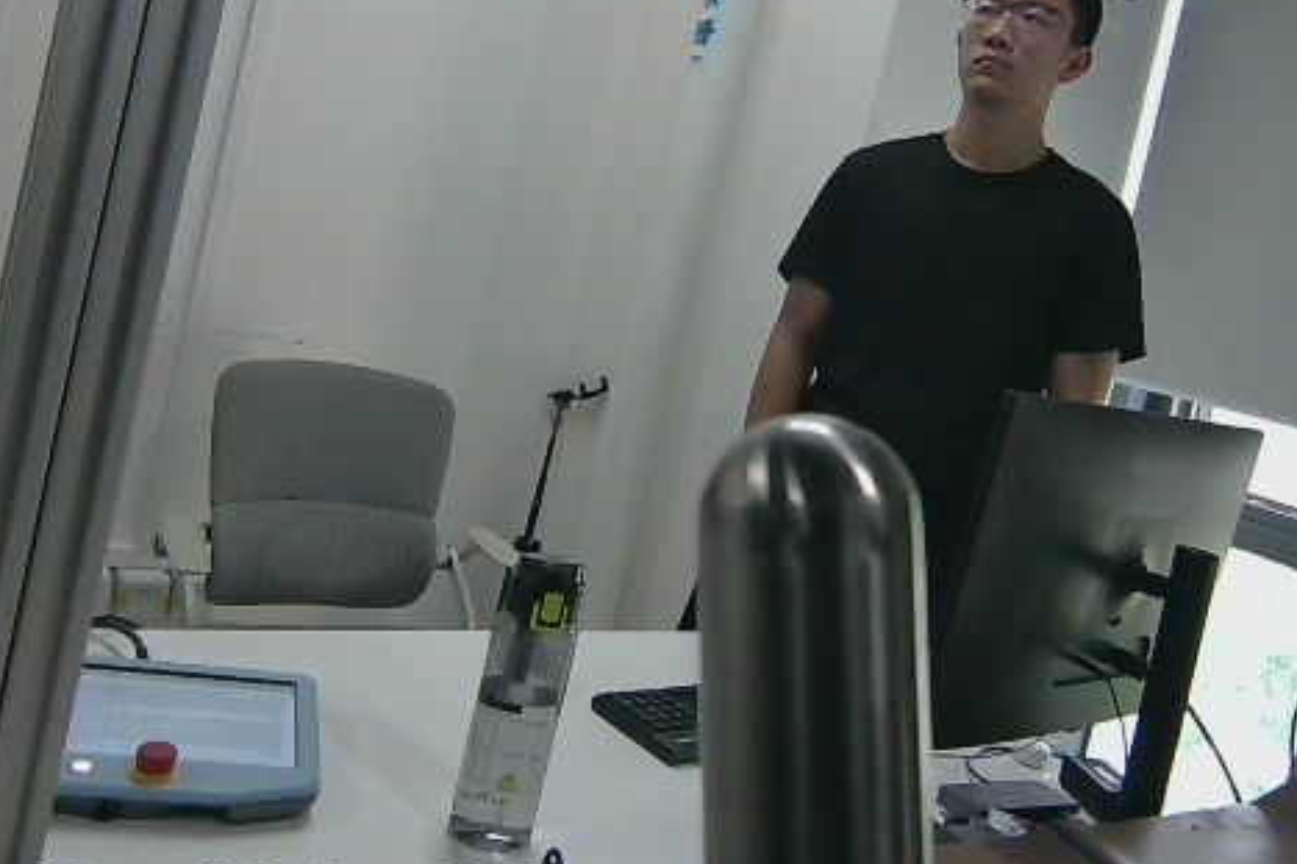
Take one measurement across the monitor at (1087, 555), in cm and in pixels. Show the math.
Actual size ≈ 32.0 cm
Edges: (1027, 735), (1136, 411)
Apparent size = sqrt((1136 - 1027)^2 + (735 - 411)^2) = 342 px
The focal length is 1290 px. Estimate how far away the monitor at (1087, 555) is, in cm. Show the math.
Depth = focal length * actual size / apparent size = 1290 * 32.0 / 342 = 120.7 cm
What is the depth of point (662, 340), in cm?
271.6
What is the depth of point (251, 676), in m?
1.173
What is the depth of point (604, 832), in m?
1.102
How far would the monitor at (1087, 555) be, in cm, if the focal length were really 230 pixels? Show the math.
Depth = focal length * actual size / apparent size = 230 * 32.0 / 342 = 21.5 cm
